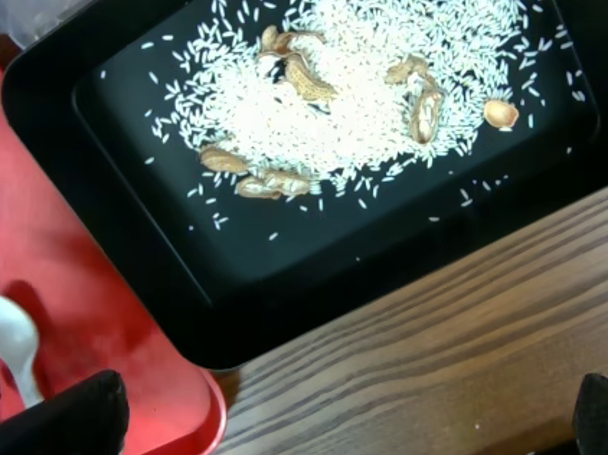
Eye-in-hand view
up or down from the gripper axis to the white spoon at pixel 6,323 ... down
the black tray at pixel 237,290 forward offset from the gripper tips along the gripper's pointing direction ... 6.7in
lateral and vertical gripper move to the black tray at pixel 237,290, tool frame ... left by 2.7in and down by 3.3in
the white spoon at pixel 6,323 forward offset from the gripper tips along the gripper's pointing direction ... 6.5in
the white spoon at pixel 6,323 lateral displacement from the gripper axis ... left by 8.5in
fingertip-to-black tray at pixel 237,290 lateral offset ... left by 2.7in
